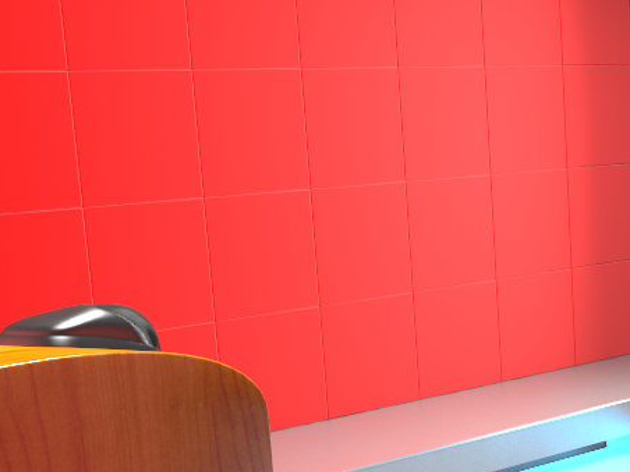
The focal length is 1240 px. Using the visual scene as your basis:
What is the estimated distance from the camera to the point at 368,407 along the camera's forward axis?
5.48m

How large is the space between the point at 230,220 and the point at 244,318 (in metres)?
0.40

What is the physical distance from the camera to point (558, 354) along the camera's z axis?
20.0 feet

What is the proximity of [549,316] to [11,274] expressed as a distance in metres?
2.68

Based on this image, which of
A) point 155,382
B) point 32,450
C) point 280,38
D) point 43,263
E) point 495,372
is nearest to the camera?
point 32,450

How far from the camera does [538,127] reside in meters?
5.99

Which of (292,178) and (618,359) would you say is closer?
(292,178)

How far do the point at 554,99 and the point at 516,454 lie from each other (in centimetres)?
196

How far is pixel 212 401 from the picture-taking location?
0.78 metres

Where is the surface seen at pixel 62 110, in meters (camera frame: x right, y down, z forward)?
(-0.92, -0.45, 4.73)

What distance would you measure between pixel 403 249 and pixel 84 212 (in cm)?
149

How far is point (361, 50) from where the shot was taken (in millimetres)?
5430

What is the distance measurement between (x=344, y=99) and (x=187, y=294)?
3.62ft

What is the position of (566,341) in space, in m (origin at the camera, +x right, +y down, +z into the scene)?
(1.26, 0.53, 6.12)

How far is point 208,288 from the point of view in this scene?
5052 mm

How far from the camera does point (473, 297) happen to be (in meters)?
5.79

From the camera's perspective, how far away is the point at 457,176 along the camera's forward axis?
5725 mm

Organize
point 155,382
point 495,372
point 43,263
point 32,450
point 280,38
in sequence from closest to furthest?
point 32,450
point 155,382
point 43,263
point 280,38
point 495,372

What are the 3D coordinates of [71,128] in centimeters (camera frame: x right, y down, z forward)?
(-89, -39, 475)

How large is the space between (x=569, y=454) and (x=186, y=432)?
480 centimetres

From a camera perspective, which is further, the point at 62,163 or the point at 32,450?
the point at 62,163

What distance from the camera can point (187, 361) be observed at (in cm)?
76

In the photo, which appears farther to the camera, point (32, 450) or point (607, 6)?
point (607, 6)
